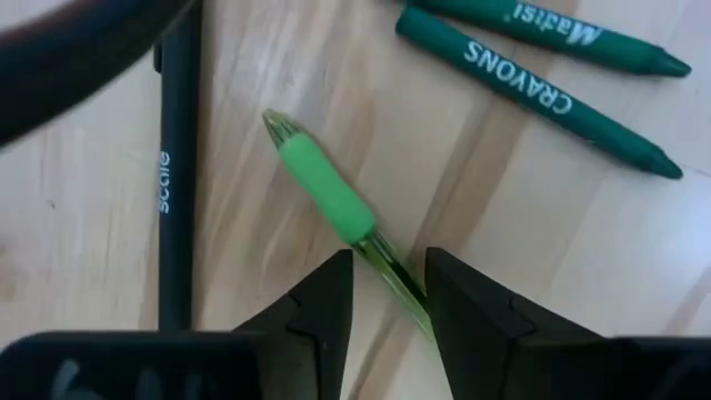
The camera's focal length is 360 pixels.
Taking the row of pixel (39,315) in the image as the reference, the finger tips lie above it.
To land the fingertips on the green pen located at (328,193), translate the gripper 0.018 m to the left, 0.023 m up and 0.000 m back.
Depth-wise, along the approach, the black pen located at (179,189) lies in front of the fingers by 0.008 m.
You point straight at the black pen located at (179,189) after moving 0.065 m to the left and 0.022 m up.
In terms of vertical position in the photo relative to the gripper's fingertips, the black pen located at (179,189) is further up.
